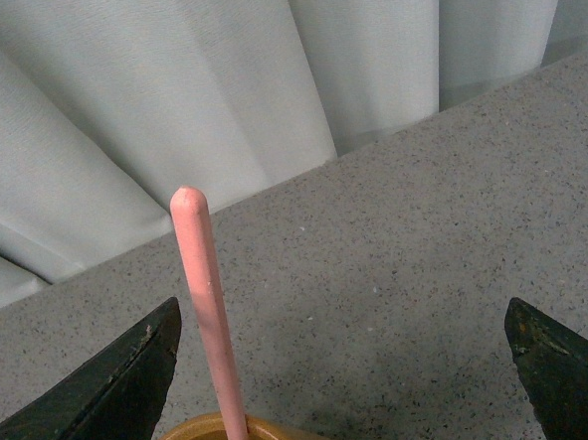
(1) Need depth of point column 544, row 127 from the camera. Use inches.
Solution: around 12.7 in
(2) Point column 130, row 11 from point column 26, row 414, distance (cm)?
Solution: around 23.2 cm
